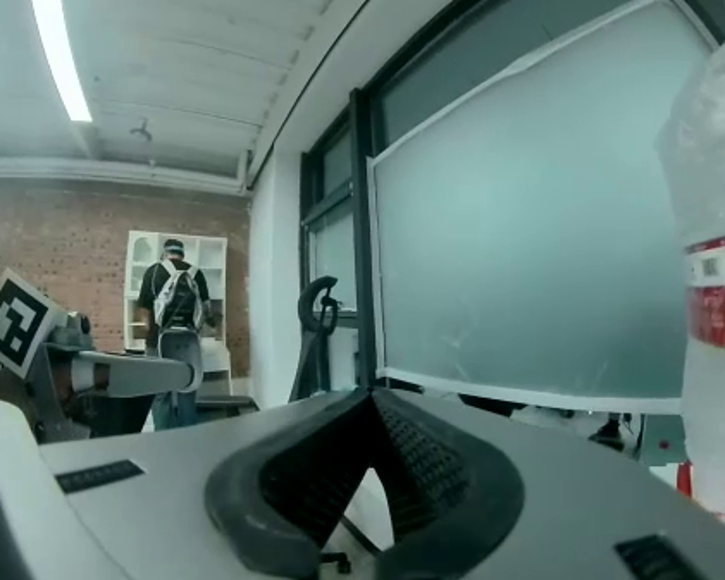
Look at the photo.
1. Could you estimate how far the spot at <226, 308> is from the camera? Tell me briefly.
Close to 2.76 m.
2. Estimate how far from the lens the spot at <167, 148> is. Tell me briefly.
Around 2.24 m.
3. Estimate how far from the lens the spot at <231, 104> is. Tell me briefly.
Maybe 1.83 m.
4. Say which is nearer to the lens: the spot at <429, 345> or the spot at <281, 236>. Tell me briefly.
That's the spot at <429, 345>.
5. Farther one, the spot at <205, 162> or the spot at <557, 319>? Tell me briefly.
The spot at <205, 162> sits farther back.
